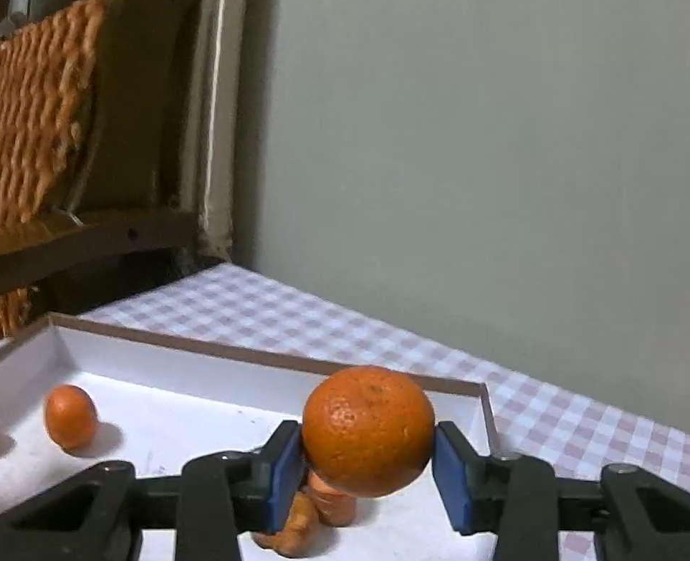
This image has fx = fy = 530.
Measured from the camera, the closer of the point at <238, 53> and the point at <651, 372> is the point at <651, 372>.
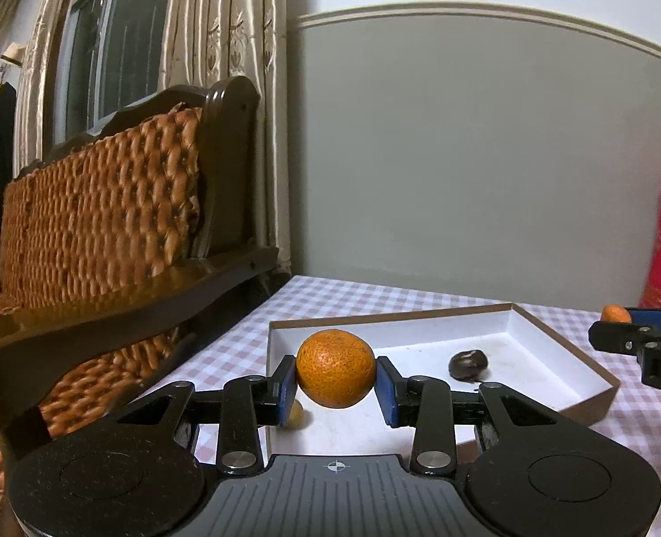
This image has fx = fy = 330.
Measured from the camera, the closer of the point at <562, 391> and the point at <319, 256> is the point at <562, 391>.
